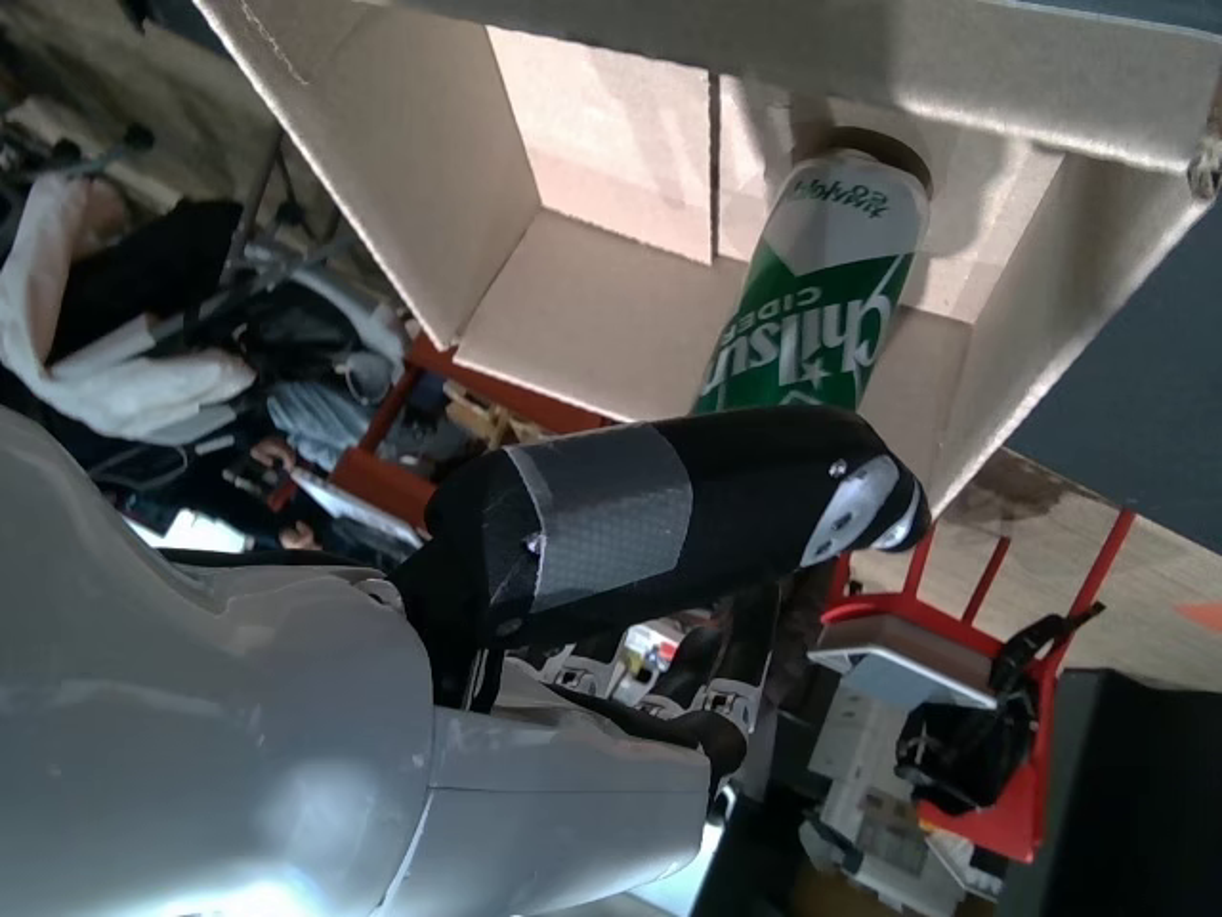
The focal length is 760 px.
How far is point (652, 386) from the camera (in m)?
0.318
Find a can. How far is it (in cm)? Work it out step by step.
Location: (829, 268)
Endpoints: (753, 259), (893, 315)
Size in the image = √((893 − 753)² + (315 − 259)²) = 151 px
Actual size ≈ 4.5 cm
Depth = focal length × actual size / size in the image = 760 × 4.5 / 151 = 22.6 cm
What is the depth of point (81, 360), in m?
1.451
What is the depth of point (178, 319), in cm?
141.5
